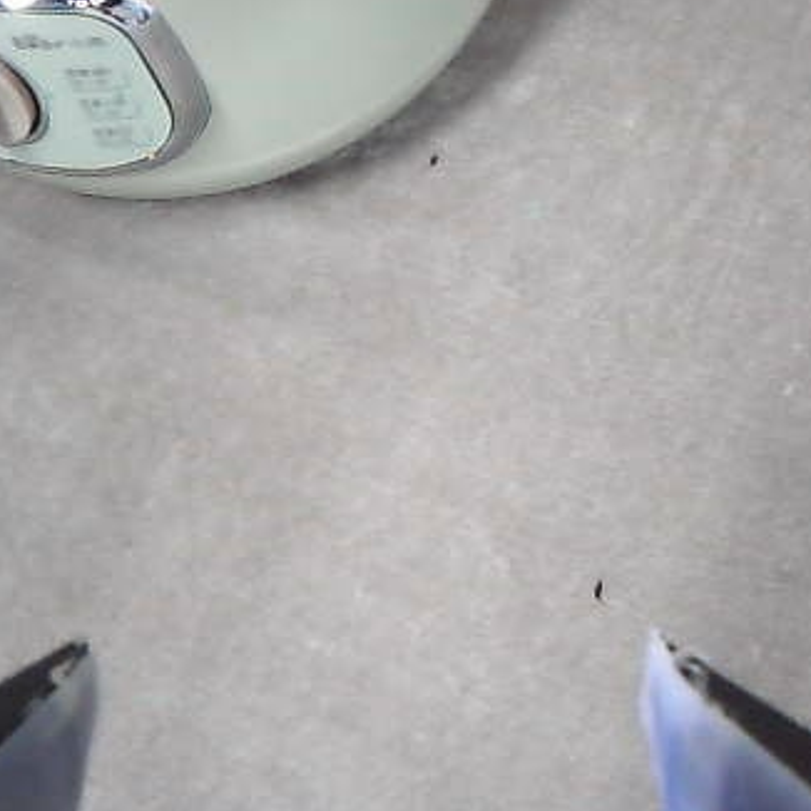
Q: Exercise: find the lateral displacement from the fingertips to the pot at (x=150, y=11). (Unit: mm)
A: 64 left
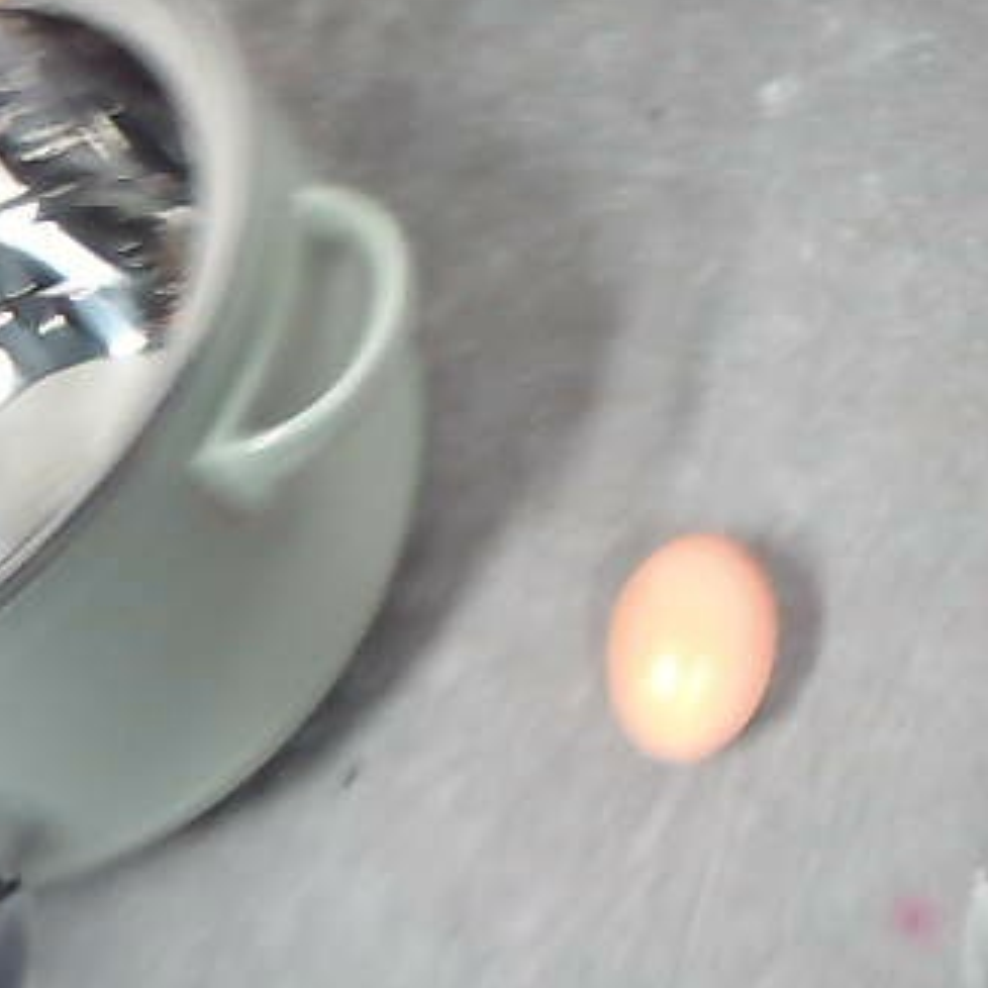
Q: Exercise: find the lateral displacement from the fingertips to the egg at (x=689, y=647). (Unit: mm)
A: 40 right
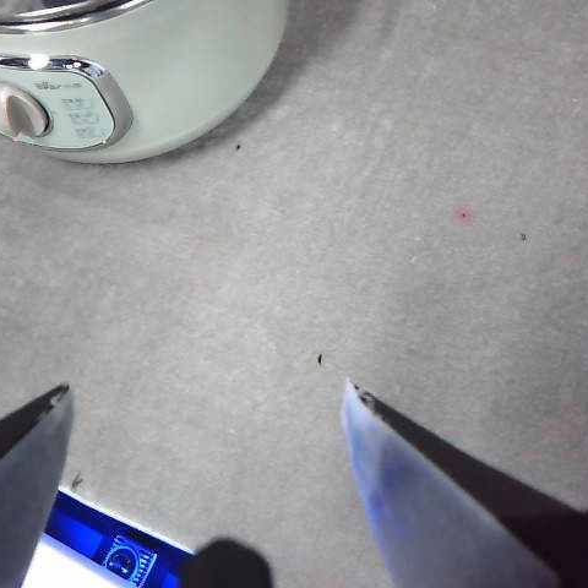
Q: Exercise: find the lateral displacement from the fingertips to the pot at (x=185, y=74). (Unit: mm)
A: 18 left
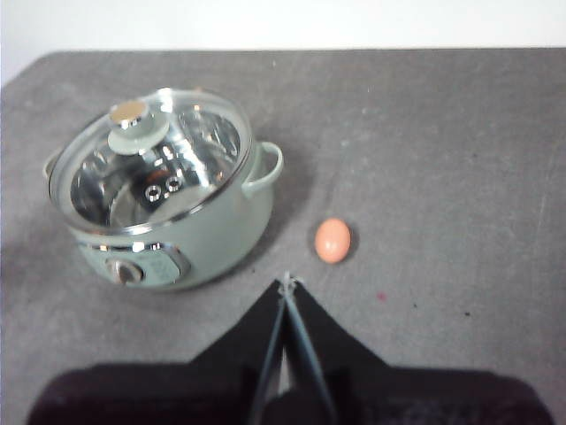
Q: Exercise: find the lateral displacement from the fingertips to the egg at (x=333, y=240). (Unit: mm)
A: 52 right
